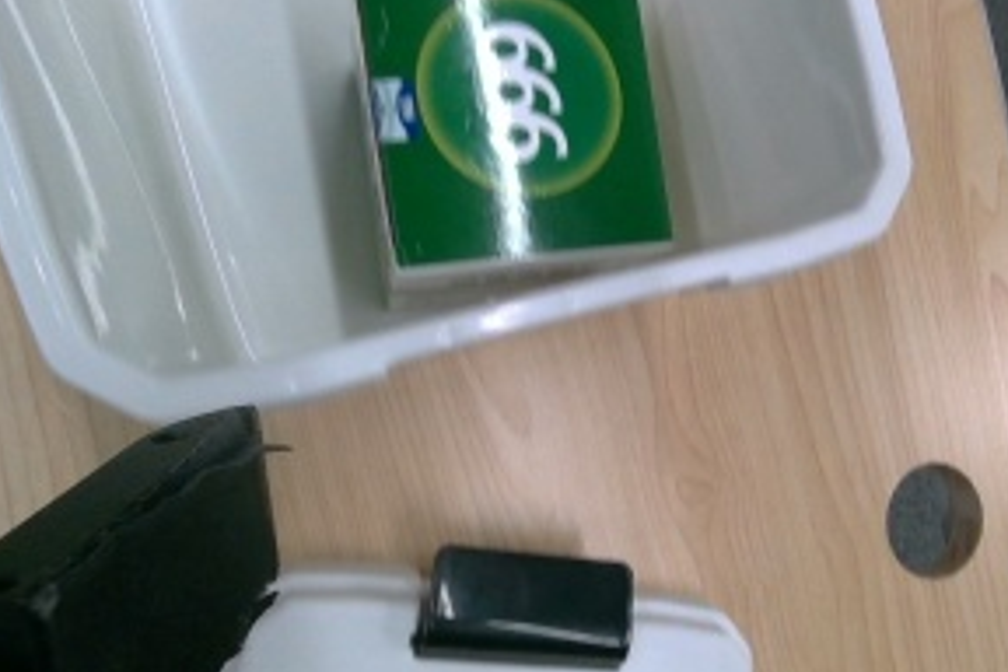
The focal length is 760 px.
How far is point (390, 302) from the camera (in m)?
0.251
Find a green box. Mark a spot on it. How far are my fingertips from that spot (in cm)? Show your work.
Where the fingertips would meet: at (642, 446), depth ≈ 11.2 cm
Green box: at (505, 47), depth ≈ 19.6 cm
Forward = object depth - fingertip depth = 19.6 - 11.2 = 8.4 cm
Right of the fingertips ≈ -2.9 cm
Down from the fingertips ≈ -9.7 cm
Straight-line distance = √(forward² + right² + down²) = √(8.4² + (-2.9)² + (-9.7)²) = 13.2 cm
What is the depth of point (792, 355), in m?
0.304
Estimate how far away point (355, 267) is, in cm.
26.0
